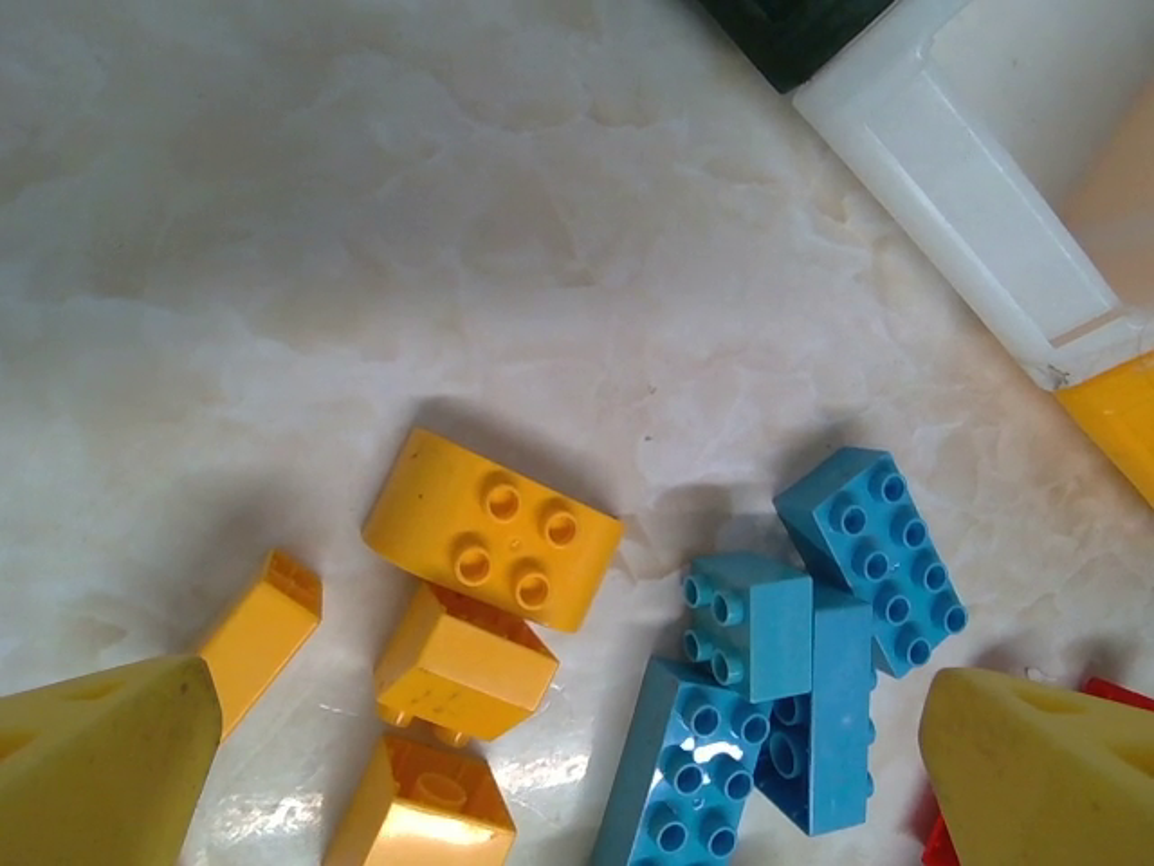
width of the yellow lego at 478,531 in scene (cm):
3.0
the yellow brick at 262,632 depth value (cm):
14.4
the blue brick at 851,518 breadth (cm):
3.2
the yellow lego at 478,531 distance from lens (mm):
169
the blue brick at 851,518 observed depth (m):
0.202
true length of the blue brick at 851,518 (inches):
2.6
